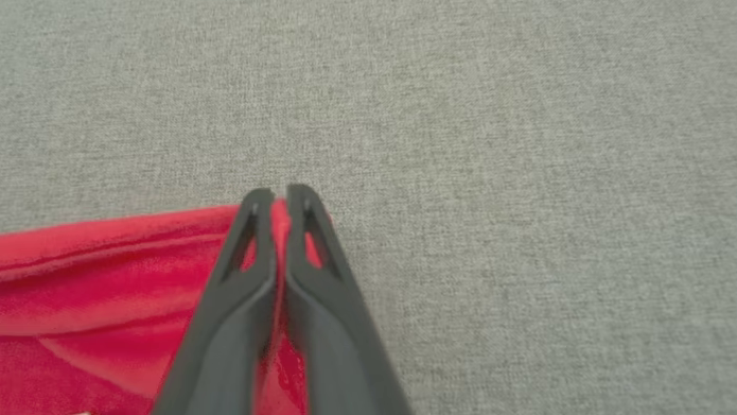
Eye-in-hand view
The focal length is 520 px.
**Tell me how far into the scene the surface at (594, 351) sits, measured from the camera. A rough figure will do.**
17 cm

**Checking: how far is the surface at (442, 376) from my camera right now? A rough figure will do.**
16 cm

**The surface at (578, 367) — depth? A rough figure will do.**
17 cm

